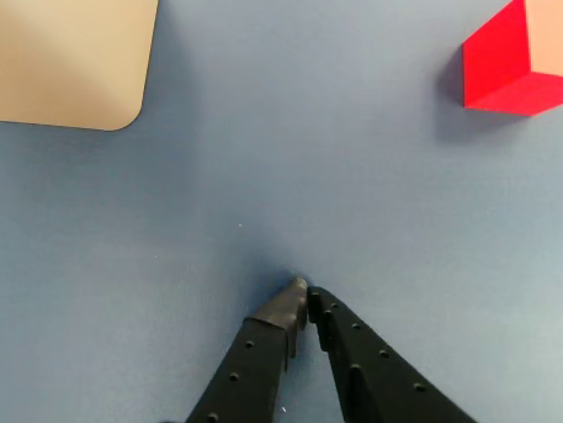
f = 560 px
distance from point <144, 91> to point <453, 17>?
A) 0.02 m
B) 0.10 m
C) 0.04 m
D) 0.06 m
B

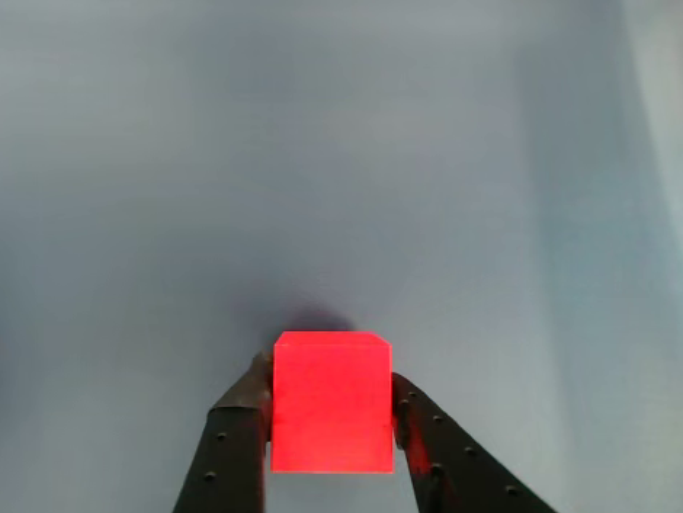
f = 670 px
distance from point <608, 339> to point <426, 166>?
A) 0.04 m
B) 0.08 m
B

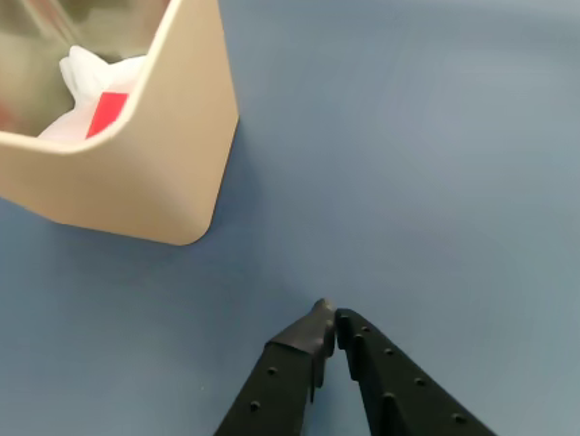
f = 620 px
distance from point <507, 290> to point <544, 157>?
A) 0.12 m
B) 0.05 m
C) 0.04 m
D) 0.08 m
B

